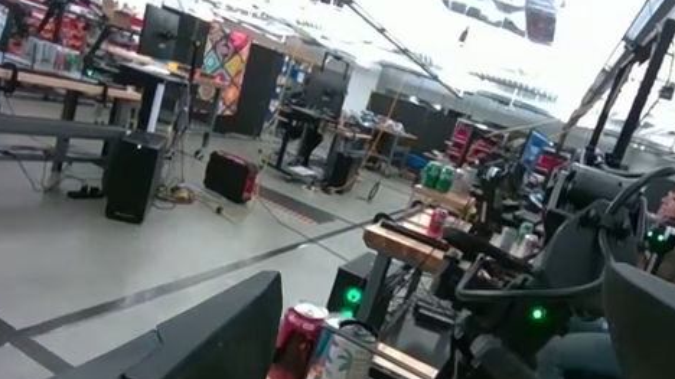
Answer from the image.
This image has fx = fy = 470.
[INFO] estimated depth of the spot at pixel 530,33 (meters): 4.926
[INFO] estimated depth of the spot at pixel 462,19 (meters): 5.223
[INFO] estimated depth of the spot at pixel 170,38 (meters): 4.383
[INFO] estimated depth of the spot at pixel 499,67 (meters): 5.179
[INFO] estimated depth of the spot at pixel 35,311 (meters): 2.175
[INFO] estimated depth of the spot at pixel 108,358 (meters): 0.069
